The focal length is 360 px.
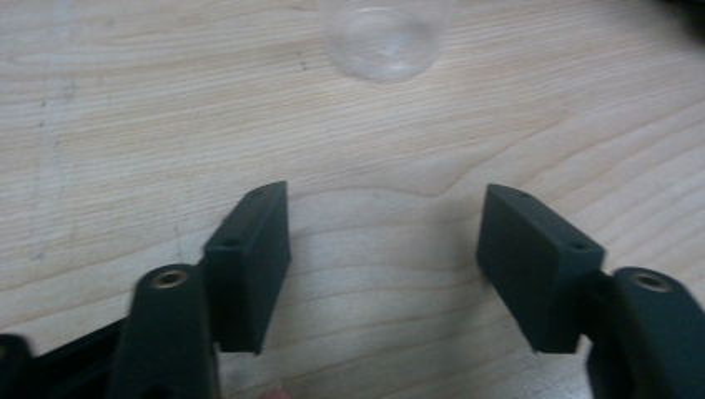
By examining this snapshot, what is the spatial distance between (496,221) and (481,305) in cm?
2.9

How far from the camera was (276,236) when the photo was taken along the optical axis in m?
0.084

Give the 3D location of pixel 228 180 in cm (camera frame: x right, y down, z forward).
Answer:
(-4.1, -0.7, 12.0)

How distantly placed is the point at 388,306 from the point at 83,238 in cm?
9.4

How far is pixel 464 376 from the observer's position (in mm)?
92

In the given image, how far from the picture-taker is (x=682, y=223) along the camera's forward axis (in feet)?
0.373

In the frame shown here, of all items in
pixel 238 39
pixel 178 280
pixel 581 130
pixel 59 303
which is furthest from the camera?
pixel 238 39

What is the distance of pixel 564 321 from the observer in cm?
6.8

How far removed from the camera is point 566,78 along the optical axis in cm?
14.5

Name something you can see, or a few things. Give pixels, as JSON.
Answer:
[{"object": "clear plastic cup", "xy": [384, 37]}]

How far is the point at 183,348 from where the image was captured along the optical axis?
50 millimetres

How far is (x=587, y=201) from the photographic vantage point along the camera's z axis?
117 millimetres

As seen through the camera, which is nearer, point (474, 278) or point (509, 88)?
point (474, 278)

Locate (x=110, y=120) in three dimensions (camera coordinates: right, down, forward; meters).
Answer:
(-0.089, -0.029, 0.132)

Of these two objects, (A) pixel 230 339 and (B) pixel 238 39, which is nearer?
(A) pixel 230 339

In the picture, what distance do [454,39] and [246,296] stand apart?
14.0 centimetres

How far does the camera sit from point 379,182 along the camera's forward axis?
120 mm

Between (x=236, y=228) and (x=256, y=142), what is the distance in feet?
0.205
